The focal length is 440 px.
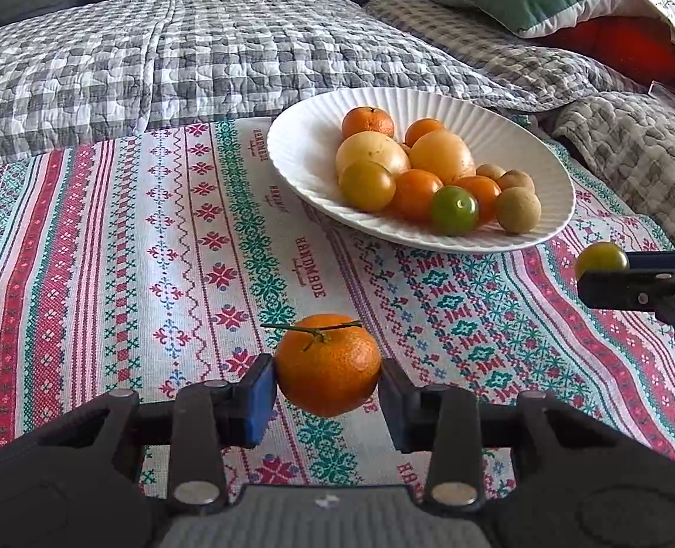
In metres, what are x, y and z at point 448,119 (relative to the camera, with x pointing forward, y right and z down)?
(0.346, 0.095, -0.131)

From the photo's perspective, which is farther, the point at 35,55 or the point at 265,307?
the point at 35,55

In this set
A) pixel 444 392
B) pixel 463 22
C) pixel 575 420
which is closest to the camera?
pixel 575 420

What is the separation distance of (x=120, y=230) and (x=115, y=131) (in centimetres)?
13.1

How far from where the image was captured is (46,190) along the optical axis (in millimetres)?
277

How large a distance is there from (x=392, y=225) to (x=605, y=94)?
35.8 centimetres

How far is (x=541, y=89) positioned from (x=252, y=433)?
46.6 centimetres

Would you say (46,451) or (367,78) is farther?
(367,78)

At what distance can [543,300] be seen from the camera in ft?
0.800

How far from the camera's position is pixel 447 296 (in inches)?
9.48

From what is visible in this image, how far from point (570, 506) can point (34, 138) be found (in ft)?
1.333

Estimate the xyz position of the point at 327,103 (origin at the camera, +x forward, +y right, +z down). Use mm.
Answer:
(331, -8, -136)

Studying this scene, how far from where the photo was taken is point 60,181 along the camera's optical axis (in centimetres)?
28.5

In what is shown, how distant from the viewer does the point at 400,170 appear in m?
0.262

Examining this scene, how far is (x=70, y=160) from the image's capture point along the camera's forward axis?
0.303m

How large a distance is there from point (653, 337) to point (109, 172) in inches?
15.62

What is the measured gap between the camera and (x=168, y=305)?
212 mm

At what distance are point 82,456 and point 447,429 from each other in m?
0.071

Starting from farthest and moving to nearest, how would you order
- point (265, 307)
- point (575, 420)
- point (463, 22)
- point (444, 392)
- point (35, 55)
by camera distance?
1. point (463, 22)
2. point (35, 55)
3. point (265, 307)
4. point (444, 392)
5. point (575, 420)

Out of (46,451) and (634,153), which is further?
(634,153)

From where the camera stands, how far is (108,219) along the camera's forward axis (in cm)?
25.6

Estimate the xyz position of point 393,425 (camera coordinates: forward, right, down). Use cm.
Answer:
(11.3, 1.5, 4.1)

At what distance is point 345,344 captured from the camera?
0.141 m
